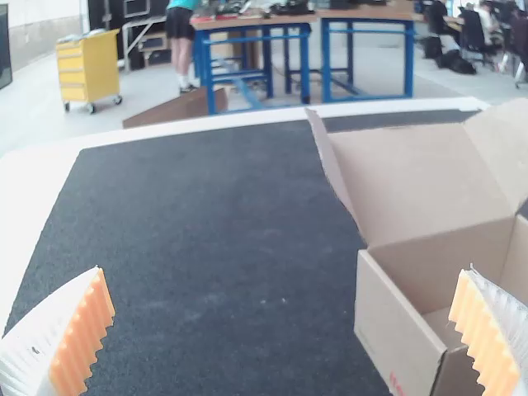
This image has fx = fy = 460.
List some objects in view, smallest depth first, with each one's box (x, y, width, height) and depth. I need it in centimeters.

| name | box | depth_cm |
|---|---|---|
| open cardboard box | [307, 99, 221, 297] | 36.4 |
| blue workbench | [318, 6, 96, 97] | 294.2 |
| blue workbench | [194, 15, 123, 100] | 296.0 |
| brown cardboard sheet | [123, 87, 105, 42] | 308.6 |
| yellow drawer cabinet | [56, 30, 66, 84] | 424.2 |
| black office chair | [461, 10, 33, 58] | 568.2 |
| black backpack | [435, 50, 41, 25] | 572.2 |
| black backpack | [423, 36, 19, 23] | 645.0 |

